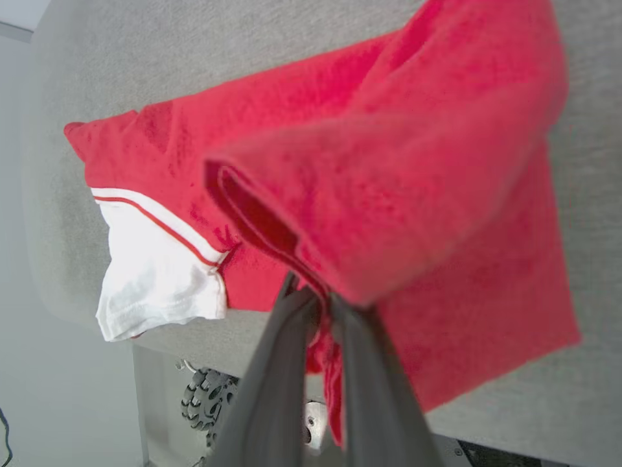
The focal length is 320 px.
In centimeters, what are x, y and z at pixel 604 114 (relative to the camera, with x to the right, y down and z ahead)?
(10.5, -4.2, 10.6)

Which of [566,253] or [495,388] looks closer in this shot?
[566,253]

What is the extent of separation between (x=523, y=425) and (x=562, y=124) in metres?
0.13

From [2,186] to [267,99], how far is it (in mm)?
881

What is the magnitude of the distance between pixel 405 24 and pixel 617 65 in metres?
0.08

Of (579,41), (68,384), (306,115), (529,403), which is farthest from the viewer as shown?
(68,384)

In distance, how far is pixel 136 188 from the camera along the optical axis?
0.25 meters

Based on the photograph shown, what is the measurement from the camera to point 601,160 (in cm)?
10.8

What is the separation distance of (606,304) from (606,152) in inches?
2.25

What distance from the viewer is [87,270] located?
1.201 ft

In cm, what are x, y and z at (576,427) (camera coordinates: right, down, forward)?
(11.2, 8.2, 12.6)

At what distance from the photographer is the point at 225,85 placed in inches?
7.68

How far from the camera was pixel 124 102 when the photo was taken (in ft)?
0.91

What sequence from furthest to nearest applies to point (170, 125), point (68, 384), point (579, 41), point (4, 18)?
point (68, 384) > point (4, 18) > point (170, 125) > point (579, 41)

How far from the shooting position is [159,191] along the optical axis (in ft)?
0.77

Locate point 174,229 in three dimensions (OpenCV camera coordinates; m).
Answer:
(-0.098, -0.003, 0.229)

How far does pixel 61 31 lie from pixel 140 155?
307mm

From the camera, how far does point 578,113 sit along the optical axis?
4.32 inches

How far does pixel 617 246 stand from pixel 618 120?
0.149 feet

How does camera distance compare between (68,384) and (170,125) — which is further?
(68,384)

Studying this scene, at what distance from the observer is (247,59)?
19.2 centimetres

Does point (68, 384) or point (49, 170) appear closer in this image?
point (49, 170)

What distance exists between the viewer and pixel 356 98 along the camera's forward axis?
151mm
